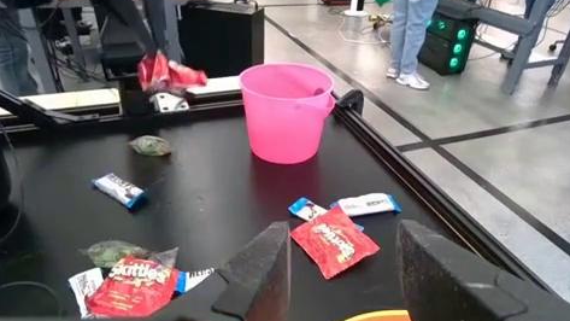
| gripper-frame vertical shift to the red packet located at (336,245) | Down 0.183 m. |
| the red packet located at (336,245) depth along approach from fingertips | 0.308 m. |
